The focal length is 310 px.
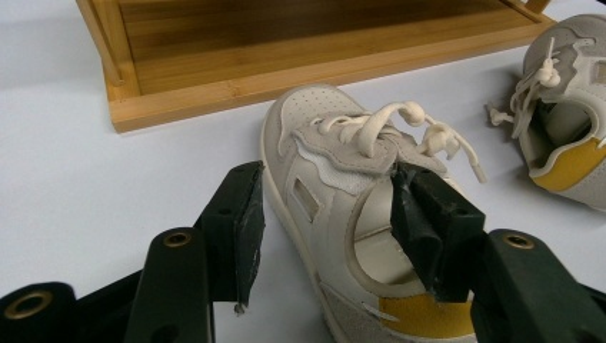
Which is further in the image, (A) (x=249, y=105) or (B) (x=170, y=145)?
(A) (x=249, y=105)

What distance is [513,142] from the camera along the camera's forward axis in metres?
0.24

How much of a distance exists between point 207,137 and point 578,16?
28.5 cm

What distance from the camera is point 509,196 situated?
20.5 centimetres

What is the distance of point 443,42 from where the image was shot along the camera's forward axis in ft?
0.98

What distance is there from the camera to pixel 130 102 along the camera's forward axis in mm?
201

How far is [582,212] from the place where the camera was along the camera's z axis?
0.20 m

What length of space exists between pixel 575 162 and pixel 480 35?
197 millimetres

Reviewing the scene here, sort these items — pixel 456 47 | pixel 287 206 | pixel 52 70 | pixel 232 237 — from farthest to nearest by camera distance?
pixel 456 47
pixel 52 70
pixel 287 206
pixel 232 237

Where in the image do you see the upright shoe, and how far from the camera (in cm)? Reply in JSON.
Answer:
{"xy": [343, 207], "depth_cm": 9.8}

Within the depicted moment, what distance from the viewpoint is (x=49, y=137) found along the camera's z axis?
0.613ft

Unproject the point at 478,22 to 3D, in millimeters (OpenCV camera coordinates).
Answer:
(195, -167, 343)

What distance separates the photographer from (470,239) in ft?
0.24

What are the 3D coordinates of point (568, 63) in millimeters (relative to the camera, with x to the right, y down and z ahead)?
(172, -70, 200)

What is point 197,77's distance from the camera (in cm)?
23.0

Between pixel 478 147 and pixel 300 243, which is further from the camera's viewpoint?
pixel 478 147

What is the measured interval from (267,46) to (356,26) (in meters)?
0.10

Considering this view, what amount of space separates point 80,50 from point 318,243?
9.69 inches
